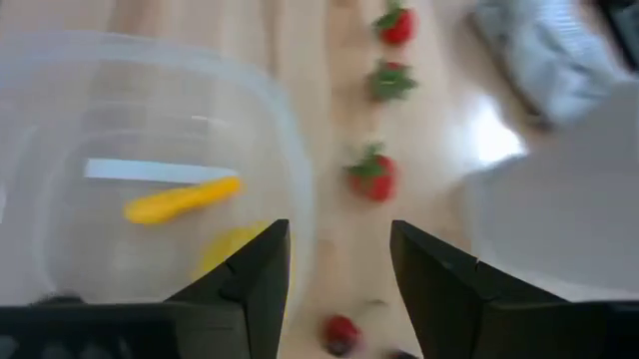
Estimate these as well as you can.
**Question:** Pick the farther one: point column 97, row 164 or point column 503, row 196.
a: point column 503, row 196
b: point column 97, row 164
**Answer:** a

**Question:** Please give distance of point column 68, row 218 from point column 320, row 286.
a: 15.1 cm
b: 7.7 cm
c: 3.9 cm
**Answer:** a

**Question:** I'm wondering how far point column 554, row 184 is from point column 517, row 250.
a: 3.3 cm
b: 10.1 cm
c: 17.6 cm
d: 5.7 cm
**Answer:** d

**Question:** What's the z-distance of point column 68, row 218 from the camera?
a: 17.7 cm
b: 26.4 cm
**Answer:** a

